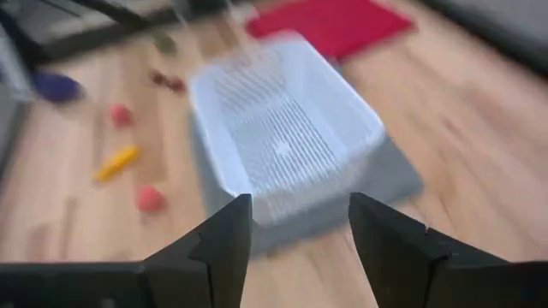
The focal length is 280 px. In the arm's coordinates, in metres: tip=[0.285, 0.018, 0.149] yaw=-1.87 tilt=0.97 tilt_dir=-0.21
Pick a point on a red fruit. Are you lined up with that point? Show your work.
Red fruit: at (151, 200)
Spot straight below the gripper: (312, 284)
Gap right in the picture: about -0.172 m
Gap up in the picture: about 0.087 m
Picture right, in the arm's axes = (cos(yaw), sin(yaw)) = (cos(-1.87), sin(-1.87)) = (-0.295, -0.956)
Picture up, in the arm's axes = (-sin(yaw), cos(yaw)) = (0.956, -0.295)
Move = gap right * picture right + gap up * picture up = -0.172 * (-0.295, -0.956) + 0.087 * (0.956, -0.295) = (0.134, 0.139) m
Target = tip + move = (0.285, 0.018) + (0.134, 0.139) = (0.419, 0.157) m
Length of the move = sqrt(0.134^2 + 0.139^2) = 0.193 m
Lined up (within 0.02 m)? 0.193 >= 0.02, so no
